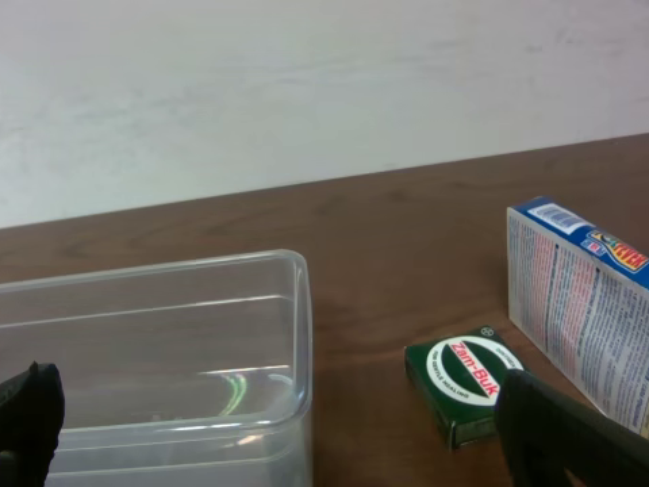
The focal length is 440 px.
Compared with the jaws, is the green box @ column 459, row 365 on the left or the right? right
Along the approach vector, what's the offset from the TCP to the green box? In centimeters, please. No need to be exact. around 14 centimeters
